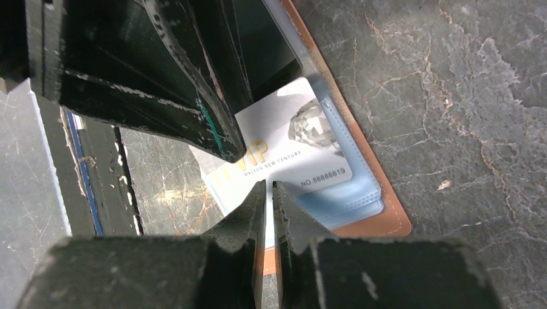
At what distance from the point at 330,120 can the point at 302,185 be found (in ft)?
0.120

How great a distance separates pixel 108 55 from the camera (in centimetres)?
10.2

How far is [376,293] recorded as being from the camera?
30mm

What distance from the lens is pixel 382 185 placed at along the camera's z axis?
0.438 ft

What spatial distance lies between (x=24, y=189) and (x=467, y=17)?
454 millimetres

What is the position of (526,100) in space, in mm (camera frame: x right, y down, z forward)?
(96, -21, 104)

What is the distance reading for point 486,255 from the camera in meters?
0.118

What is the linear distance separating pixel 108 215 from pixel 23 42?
204 mm

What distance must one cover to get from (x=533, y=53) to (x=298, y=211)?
10.3 cm

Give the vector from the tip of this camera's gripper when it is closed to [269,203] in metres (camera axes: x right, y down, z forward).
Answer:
(0.000, 0.002, -0.041)

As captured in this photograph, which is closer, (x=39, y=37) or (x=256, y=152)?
(x=39, y=37)

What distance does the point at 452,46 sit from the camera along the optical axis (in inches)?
4.43

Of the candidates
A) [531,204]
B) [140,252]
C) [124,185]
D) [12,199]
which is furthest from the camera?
[12,199]

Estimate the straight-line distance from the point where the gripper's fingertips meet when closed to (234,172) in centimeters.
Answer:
2.5

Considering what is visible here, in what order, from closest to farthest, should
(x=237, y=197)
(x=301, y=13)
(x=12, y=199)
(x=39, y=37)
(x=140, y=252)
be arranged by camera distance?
(x=140, y=252) → (x=39, y=37) → (x=301, y=13) → (x=237, y=197) → (x=12, y=199)

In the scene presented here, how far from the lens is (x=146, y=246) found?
33 millimetres

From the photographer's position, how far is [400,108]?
0.126m

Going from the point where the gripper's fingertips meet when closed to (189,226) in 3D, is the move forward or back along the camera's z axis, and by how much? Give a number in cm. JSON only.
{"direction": "forward", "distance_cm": 5.8}

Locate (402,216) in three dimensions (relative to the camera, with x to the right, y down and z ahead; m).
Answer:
(0.062, 0.029, 0.131)

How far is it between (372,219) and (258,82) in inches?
3.62

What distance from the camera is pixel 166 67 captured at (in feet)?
0.335

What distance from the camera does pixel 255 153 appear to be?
15.2 cm

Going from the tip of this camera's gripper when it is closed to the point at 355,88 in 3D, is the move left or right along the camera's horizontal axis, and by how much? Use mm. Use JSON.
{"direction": "right", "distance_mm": 41}

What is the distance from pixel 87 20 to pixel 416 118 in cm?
13.0

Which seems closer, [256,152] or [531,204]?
[531,204]

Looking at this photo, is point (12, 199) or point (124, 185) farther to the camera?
point (12, 199)

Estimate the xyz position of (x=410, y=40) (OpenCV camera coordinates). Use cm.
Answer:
(6.0, -5.0, 11.9)
